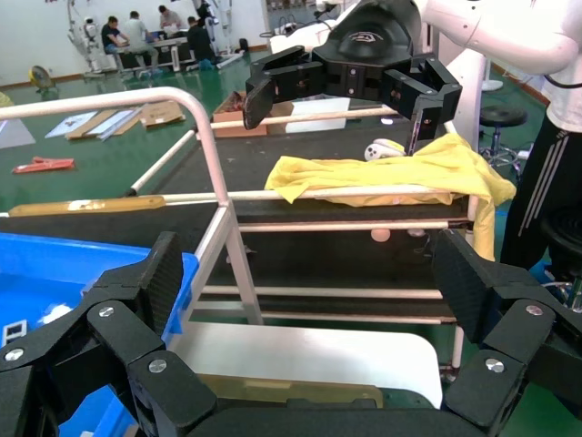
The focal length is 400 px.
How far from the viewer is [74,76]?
6686 mm

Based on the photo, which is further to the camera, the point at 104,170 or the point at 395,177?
the point at 104,170

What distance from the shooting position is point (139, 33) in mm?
6250

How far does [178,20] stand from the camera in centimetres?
615.8

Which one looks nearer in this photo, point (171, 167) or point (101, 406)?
point (101, 406)

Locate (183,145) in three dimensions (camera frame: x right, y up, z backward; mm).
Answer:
(-470, 320, -1722)

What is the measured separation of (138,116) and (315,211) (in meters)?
5.10

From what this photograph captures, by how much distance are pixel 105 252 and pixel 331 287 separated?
3.446ft

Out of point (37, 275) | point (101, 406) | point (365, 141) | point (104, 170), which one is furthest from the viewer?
point (104, 170)

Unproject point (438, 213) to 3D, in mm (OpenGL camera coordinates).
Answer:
(390, 13, -1049)

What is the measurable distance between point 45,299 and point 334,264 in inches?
44.77

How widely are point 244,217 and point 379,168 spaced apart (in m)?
0.43

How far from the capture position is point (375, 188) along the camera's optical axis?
1.05 meters

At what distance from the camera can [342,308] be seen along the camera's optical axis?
148.9 centimetres

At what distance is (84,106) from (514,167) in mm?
2735

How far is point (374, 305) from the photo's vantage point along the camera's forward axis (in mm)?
1469

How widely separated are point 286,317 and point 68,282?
40.10 inches

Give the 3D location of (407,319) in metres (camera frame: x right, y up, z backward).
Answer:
(0.413, -0.356, -1.399)

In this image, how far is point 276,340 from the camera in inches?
29.83

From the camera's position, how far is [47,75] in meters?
6.59

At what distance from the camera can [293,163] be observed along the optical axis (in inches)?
52.44

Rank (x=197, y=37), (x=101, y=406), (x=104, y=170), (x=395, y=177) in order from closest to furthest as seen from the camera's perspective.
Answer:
(x=101, y=406) → (x=395, y=177) → (x=104, y=170) → (x=197, y=37)
